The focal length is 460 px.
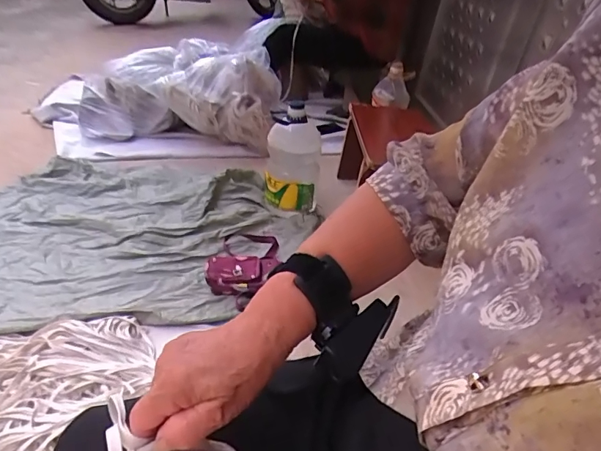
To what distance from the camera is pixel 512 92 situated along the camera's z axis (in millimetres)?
309

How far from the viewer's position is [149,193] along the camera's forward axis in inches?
61.10

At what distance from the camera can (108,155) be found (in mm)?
1828

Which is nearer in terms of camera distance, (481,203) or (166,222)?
(481,203)

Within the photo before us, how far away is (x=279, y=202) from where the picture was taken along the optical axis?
1.435 metres

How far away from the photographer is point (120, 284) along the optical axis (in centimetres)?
112.0

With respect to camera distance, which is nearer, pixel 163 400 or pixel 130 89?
pixel 163 400

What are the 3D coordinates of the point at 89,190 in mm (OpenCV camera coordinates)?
(-695, -115, 1516)

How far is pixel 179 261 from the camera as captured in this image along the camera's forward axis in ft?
3.996

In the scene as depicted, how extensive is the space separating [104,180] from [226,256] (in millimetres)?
690

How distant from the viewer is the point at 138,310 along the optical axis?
3.383 feet

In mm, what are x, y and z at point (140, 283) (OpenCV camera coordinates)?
(-395, 144, 1132)

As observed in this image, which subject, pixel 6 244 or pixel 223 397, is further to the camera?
pixel 6 244

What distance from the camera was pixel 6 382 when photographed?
2.699 feet

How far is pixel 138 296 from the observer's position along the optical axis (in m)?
1.085

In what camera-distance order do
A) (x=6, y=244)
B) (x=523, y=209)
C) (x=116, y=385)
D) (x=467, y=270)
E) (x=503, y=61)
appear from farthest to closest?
(x=503, y=61), (x=6, y=244), (x=116, y=385), (x=467, y=270), (x=523, y=209)

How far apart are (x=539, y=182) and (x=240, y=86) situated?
1732 millimetres

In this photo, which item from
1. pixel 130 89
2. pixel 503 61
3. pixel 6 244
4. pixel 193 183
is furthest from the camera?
pixel 130 89

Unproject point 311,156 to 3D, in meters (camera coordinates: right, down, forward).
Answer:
(0.034, -0.210, 1.390)

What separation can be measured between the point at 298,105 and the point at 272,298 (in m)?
1.122

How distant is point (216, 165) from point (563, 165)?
163.0 centimetres

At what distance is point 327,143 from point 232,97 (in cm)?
46.6

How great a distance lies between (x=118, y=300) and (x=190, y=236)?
310 millimetres
